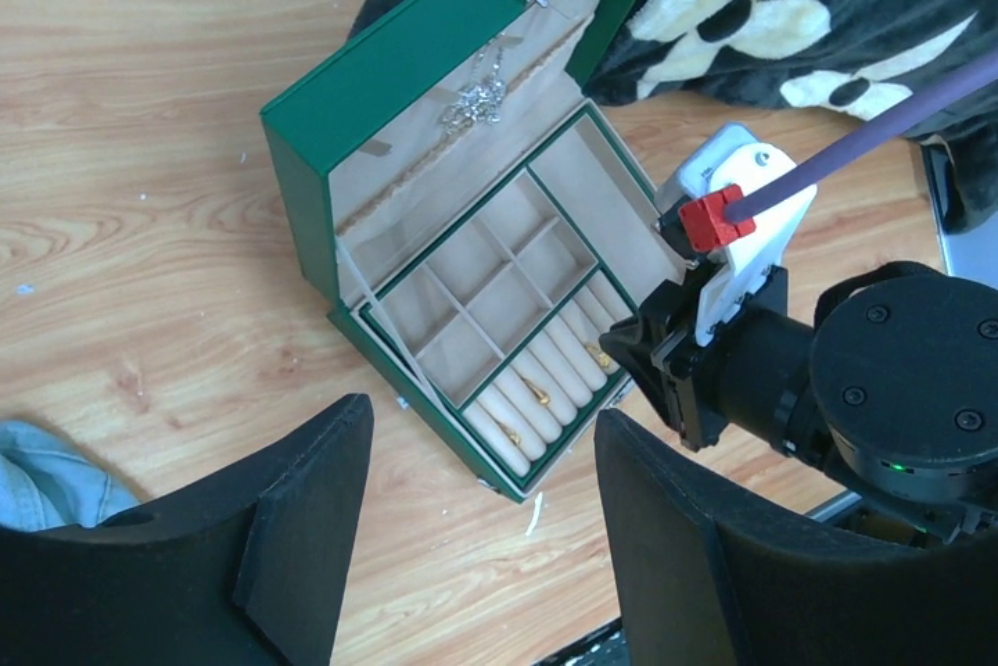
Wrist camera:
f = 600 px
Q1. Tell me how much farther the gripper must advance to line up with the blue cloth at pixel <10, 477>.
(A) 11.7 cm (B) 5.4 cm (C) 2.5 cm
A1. (B)

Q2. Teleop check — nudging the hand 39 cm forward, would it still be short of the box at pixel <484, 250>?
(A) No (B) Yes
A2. (A)

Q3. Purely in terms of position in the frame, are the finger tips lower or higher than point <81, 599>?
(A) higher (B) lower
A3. (A)

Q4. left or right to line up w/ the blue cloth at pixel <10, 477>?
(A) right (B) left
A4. (B)

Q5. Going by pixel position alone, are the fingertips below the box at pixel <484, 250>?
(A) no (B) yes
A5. (B)

